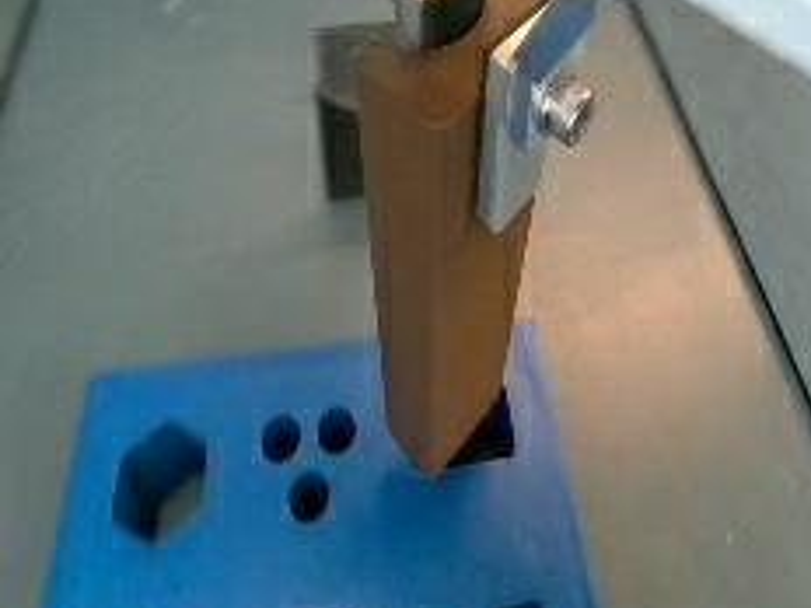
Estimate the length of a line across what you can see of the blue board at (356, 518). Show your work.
Real size ≈ 22.7 cm
Opposite edges: (64, 518), (571, 518)
Apparent size = 571 − 64 = 507 px
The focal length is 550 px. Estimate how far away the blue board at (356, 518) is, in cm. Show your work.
Depth = focal length × real size / apparent size = 550 × 22.7 / 507 = 24.6 cm
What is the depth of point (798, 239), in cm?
36.4
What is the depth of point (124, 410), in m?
0.26
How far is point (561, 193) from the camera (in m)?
0.41
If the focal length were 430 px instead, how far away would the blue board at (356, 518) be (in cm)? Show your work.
Depth = focal length × real size / apparent size = 430 × 22.7 / 507 = 19.3 cm
